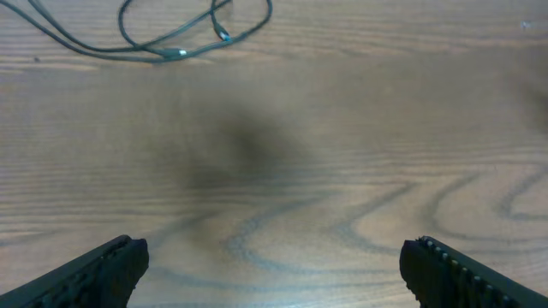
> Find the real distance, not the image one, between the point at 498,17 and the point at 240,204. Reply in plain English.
The distance is about 49.2cm.
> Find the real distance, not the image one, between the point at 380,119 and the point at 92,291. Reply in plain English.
The distance is about 32.9cm.
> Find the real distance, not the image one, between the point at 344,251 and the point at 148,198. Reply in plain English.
The distance is about 20.2cm.
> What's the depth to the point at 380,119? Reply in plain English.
That's 33.9cm.
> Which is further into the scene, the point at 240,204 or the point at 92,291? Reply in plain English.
My answer is the point at 240,204.
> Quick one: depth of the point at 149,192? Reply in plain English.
Somewhere near 27.7cm.
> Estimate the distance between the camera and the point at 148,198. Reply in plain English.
27.5cm.
